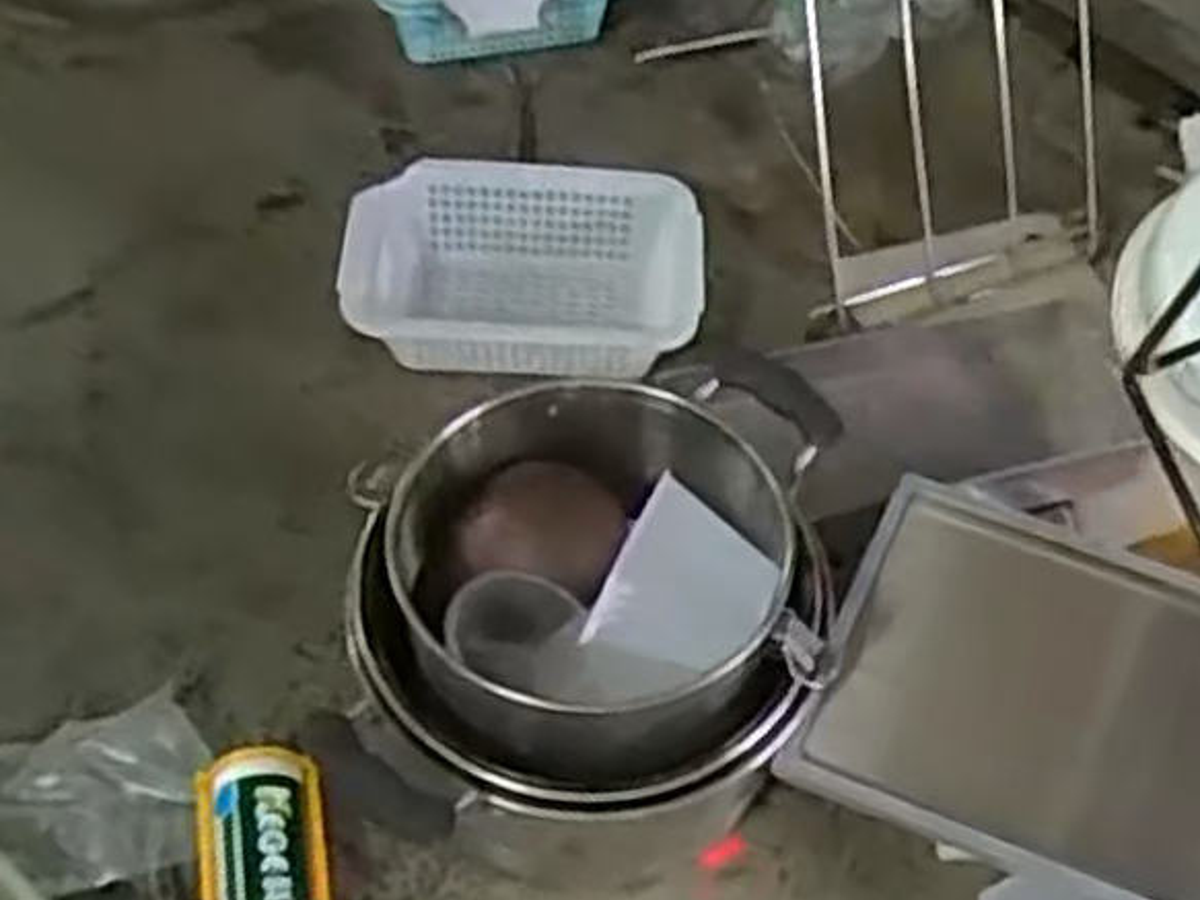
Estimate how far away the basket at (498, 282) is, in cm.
102.5
